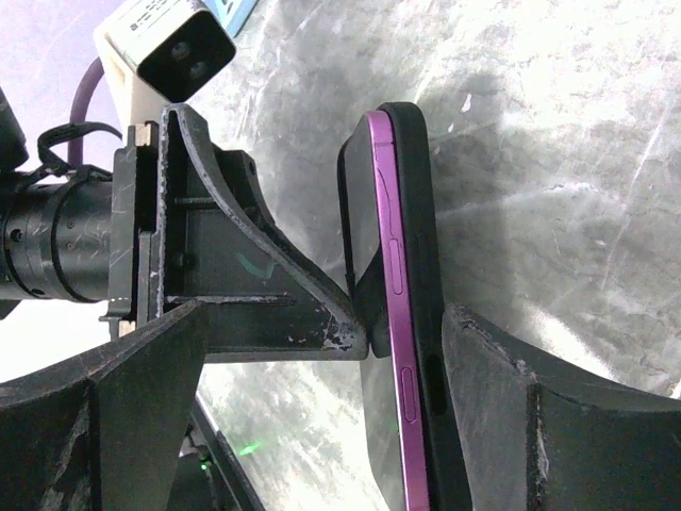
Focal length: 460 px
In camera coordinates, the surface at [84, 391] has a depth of 7.8 centimetres.
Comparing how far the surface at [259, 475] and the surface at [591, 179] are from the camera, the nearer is the surface at [591, 179].
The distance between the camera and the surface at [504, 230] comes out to 16.4 centimetres.
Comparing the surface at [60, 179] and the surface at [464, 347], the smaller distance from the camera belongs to the surface at [464, 347].
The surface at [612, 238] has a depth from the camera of 13.6 centimetres.
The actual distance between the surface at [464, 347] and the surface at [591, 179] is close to 6.8 centimetres.
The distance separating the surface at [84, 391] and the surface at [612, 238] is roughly 14.0 centimetres.
